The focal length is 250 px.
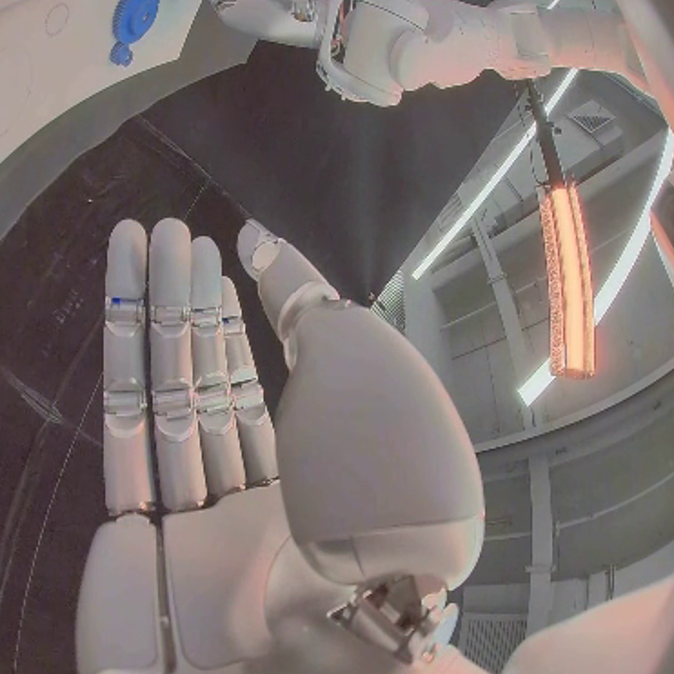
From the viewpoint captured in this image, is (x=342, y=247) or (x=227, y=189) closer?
(x=227, y=189)

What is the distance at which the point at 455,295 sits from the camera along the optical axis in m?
2.878

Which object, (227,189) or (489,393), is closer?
(227,189)

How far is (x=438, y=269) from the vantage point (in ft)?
10.405

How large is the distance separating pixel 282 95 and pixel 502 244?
104.38 inches

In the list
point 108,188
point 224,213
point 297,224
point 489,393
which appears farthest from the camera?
point 489,393

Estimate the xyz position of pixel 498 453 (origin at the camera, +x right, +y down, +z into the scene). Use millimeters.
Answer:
(1251, 683, 1612)

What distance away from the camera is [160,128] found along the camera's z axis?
65.5 cm

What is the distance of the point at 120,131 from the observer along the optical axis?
0.558 m

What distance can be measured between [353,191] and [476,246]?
2.500 m

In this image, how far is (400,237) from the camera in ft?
4.233

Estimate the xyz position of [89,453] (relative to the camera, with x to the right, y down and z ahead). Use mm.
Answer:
(-638, 254, 402)

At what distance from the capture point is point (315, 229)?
3.695 feet

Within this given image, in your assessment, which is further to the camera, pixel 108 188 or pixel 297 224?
pixel 297 224

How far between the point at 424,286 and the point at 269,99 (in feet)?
7.869

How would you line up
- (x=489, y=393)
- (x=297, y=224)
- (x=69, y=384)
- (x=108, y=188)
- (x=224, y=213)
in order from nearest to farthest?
1. (x=69, y=384)
2. (x=108, y=188)
3. (x=224, y=213)
4. (x=297, y=224)
5. (x=489, y=393)

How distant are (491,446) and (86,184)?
242.6 cm

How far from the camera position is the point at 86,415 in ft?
1.357

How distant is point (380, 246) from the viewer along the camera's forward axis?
1287 mm

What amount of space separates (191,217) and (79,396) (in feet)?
2.033

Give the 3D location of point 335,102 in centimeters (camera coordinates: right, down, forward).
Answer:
(2.4, -74.1, 81.7)

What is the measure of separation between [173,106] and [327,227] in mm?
802

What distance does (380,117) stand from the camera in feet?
2.949
